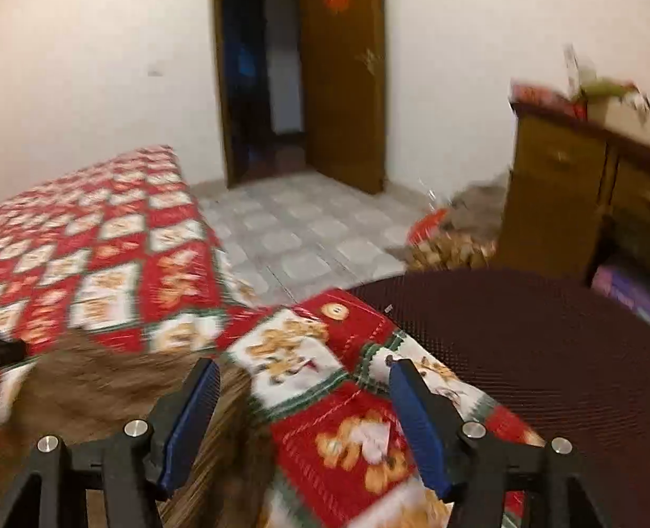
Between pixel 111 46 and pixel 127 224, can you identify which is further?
pixel 111 46

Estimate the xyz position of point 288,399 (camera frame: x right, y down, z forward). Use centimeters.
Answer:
(-2.3, 8.7, 19.5)

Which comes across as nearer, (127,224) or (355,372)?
(355,372)

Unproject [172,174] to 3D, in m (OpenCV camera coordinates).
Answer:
(-0.392, -0.238, 0.757)

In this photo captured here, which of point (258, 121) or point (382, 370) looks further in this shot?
point (258, 121)

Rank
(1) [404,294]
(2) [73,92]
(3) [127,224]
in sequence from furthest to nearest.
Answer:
(2) [73,92] > (3) [127,224] > (1) [404,294]

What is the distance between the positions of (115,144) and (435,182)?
204.8 cm

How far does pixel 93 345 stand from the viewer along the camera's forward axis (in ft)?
0.678

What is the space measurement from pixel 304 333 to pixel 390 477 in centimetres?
12.2

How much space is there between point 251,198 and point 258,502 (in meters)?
2.181

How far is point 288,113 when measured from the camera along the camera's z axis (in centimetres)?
382.8

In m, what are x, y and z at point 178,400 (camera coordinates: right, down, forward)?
(-0.042, 0.039, 0.080)

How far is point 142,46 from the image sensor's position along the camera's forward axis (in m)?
1.525

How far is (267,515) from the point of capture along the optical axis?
5.16 inches

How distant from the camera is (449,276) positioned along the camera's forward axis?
32.1 centimetres

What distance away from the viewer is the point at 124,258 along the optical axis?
385mm

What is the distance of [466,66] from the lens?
1.264m

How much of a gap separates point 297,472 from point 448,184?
5.790 ft

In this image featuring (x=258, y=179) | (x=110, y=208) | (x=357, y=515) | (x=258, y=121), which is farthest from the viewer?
(x=258, y=121)

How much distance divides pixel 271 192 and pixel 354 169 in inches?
24.18

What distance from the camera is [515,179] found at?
768 millimetres

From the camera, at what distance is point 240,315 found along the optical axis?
0.296 metres

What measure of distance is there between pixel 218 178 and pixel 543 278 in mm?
2307
